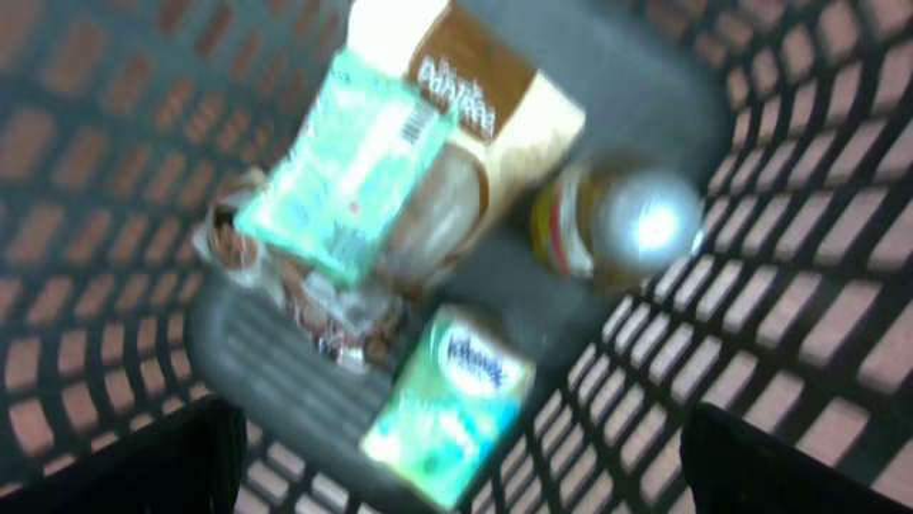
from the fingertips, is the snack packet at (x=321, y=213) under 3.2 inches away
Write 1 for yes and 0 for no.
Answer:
0
